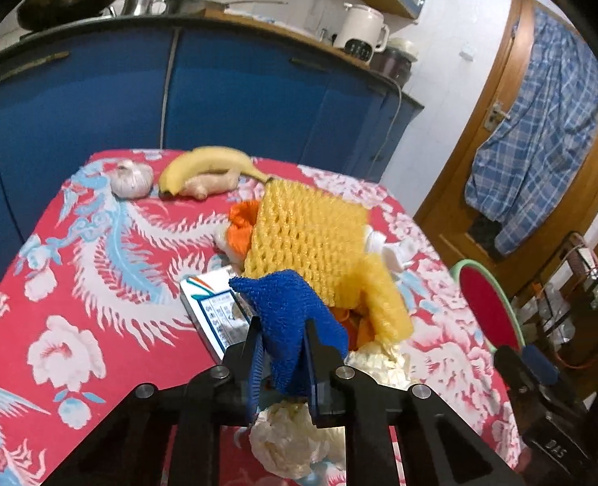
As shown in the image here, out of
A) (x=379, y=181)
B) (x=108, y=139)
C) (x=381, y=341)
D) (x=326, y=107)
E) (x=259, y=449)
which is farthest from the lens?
(x=379, y=181)

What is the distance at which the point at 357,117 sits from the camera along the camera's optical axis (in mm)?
854

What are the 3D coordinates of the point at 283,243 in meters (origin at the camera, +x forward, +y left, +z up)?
(0.148, 0.009, 0.000)

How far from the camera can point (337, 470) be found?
110 mm

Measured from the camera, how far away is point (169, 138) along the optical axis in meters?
0.458

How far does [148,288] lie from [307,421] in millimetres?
154

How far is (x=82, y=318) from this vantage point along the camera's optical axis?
127 millimetres

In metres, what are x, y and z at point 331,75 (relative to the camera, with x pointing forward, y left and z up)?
(0.629, -0.106, 0.512)

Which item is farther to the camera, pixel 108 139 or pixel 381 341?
pixel 108 139

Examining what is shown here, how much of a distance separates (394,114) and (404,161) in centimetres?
35.2

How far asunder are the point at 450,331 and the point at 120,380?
326 mm

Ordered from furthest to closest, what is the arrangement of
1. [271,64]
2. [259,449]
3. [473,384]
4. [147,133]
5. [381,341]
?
[271,64] > [147,133] > [473,384] > [381,341] > [259,449]

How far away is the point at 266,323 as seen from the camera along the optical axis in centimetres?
9.7

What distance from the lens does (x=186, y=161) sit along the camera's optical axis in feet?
0.894

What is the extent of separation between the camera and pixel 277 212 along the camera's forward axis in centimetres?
14.6

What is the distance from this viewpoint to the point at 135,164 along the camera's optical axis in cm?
23.1

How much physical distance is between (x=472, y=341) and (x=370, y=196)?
0.297m

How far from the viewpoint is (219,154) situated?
313mm

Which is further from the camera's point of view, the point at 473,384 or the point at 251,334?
the point at 473,384

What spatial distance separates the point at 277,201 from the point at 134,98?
439mm

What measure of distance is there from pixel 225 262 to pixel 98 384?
0.150 metres

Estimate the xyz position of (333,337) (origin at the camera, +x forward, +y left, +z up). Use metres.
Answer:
(0.124, -0.019, -0.050)

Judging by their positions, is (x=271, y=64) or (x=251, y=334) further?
(x=271, y=64)
